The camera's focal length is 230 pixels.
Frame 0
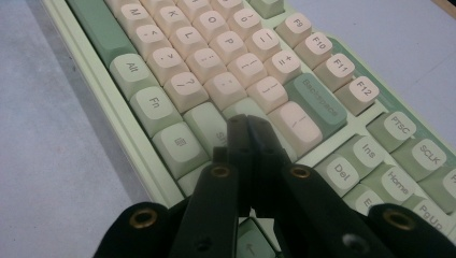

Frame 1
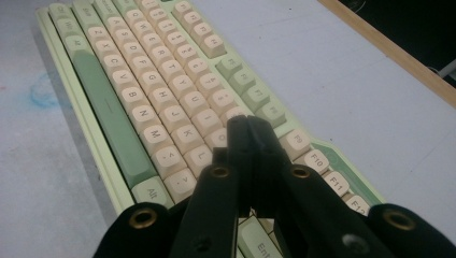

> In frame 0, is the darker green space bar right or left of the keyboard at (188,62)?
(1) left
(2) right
1
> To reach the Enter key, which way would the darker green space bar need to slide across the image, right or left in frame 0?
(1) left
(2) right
2
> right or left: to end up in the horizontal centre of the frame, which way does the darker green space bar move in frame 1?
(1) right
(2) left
1
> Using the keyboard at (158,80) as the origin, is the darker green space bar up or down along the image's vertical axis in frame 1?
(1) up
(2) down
2
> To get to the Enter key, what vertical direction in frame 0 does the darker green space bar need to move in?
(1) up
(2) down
2
